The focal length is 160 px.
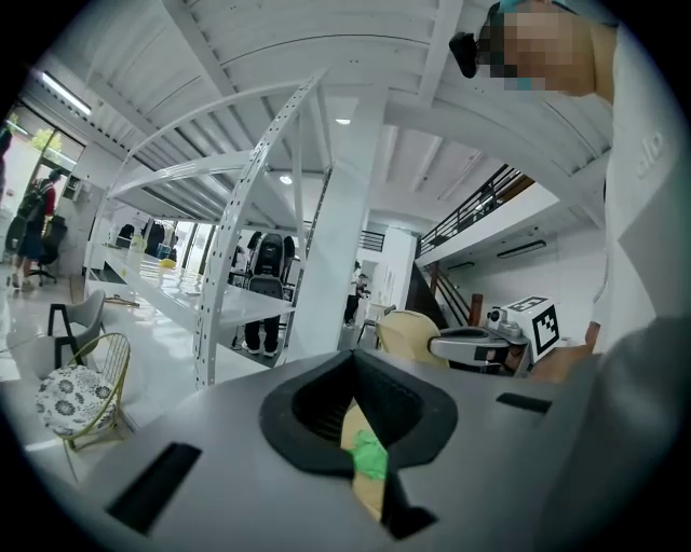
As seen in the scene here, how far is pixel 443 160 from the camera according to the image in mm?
4506

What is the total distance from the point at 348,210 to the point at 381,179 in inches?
279.62

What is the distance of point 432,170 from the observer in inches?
203.81

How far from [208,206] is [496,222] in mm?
3842

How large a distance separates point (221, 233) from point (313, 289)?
485mm

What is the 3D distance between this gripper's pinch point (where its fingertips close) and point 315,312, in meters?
0.648

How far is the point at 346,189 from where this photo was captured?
0.793 meters

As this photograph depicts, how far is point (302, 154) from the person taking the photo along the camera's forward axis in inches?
32.10

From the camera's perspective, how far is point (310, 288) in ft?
2.436

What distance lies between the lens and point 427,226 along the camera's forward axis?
6.472 m

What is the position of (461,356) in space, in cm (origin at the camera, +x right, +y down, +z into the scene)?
(17.8, 13.1, 20.8)

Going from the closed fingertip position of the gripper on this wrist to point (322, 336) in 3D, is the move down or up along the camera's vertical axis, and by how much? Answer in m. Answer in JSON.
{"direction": "down", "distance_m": 0.240}

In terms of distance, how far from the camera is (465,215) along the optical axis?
11.580 feet

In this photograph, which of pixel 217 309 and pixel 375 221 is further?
pixel 375 221

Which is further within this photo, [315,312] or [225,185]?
[315,312]

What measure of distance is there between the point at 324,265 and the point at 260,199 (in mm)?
396

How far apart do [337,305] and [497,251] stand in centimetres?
442.5

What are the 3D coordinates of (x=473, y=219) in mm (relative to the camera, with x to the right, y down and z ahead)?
(3103, -1329, 3328)

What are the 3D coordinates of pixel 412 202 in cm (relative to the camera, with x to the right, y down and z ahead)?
(279.3, -304.6, 637.6)

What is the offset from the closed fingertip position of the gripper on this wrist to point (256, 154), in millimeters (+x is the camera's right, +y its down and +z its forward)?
(-240, -355, 217)

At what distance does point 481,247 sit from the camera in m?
3.142

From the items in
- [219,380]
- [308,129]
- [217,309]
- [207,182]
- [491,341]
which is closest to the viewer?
[491,341]

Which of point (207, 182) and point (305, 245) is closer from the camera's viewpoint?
point (207, 182)

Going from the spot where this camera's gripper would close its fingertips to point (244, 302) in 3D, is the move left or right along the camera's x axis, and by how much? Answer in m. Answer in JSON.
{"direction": "left", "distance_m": 0.410}

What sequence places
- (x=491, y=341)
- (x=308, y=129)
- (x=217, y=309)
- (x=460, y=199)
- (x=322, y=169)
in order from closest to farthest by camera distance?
1. (x=491, y=341)
2. (x=217, y=309)
3. (x=308, y=129)
4. (x=322, y=169)
5. (x=460, y=199)

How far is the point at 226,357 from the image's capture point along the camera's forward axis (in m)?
0.735

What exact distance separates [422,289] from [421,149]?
4737mm
